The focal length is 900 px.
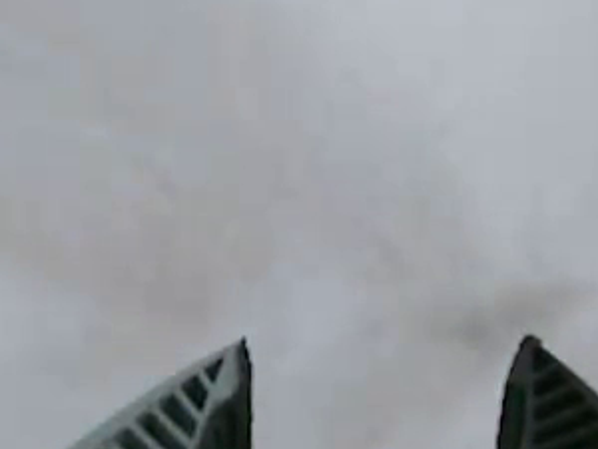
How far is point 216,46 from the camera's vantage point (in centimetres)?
13.2

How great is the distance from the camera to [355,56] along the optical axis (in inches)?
5.22

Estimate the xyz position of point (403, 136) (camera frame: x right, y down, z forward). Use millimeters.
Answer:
(16, -13, 135)

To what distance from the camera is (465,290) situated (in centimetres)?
14.0

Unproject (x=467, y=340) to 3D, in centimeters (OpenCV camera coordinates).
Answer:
(2.7, 1.8, 14.2)

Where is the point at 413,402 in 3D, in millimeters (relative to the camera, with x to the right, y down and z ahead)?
(18, 28, 143)

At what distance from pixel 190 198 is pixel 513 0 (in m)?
0.056

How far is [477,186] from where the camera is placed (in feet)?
0.449

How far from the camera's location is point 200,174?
135 mm

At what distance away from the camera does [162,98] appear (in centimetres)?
13.3

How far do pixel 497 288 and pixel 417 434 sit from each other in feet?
0.088

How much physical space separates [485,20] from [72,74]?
6.1 cm

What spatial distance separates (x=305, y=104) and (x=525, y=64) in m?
0.033

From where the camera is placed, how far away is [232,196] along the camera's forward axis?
0.136 meters

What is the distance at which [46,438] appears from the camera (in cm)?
14.3

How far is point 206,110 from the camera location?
5.26 inches

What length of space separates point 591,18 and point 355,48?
3.5 centimetres

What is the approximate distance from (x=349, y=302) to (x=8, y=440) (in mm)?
58
